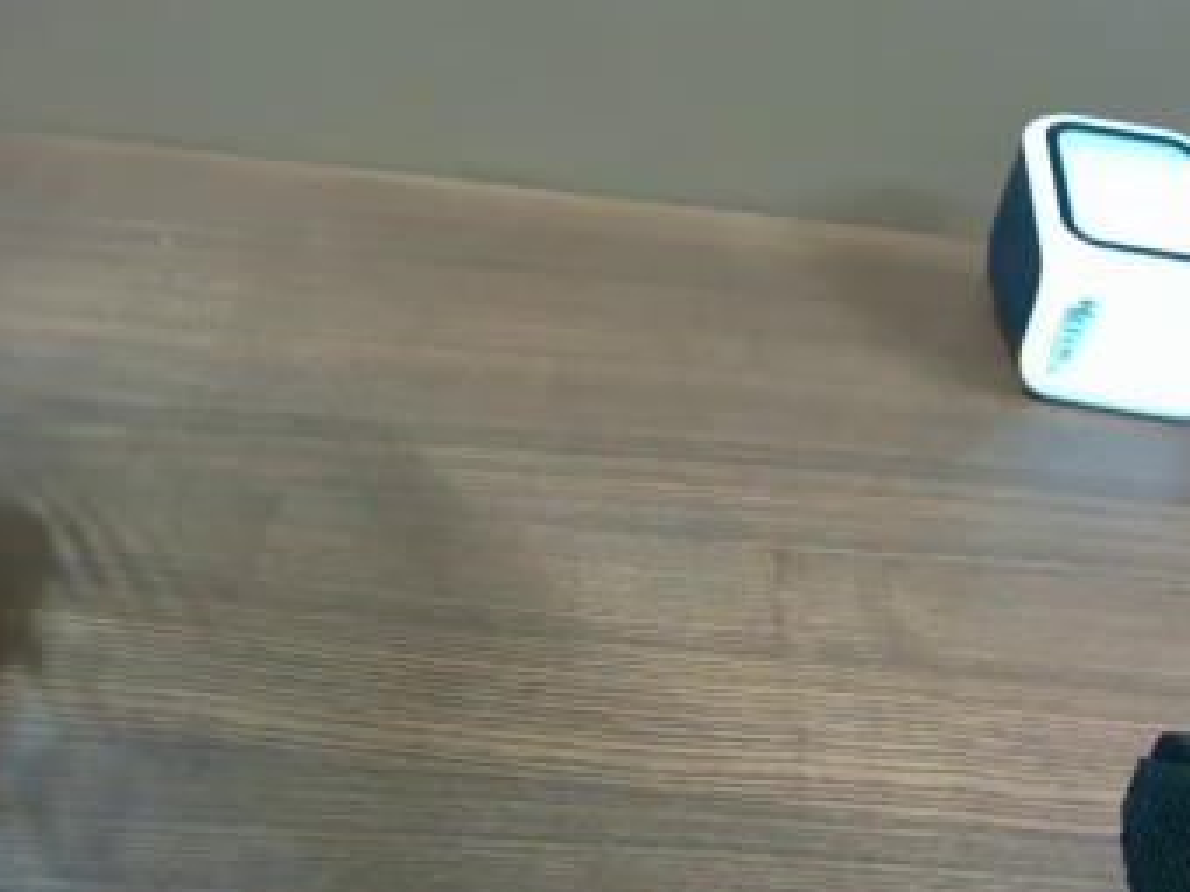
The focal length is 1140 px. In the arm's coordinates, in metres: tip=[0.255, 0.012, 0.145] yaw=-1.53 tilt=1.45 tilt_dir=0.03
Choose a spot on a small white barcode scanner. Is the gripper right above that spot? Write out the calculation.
Small white barcode scanner: pixel (1125, 281)
Where the gripper would land: below the picture
Offset right in the picture ≈ 0.243 m
Offset up in the picture ≈ 0.343 m
Picture right, in the arm's axes = (cos(yaw), sin(yaw)) = (cos(-1.53), sin(-1.53)) = (0.041, -0.999)
Picture up, in the arm's axes = (-sin(yaw), cos(yaw)) = (0.999, 0.041)
Move = offset right × picture right + offset up × picture up = 0.243 × (0.041, -0.999) + 0.343 × (0.999, 0.041) = (0.353, -0.229) m
Goal = tip + move = (0.255, 0.012) + (0.353, -0.229) = (0.608, -0.217) m
Length of the move = √(0.353² + (-0.229)²) = 0.421 m
Lined up (within 0.02 m)? 0.421 ≥ 0.02, so no
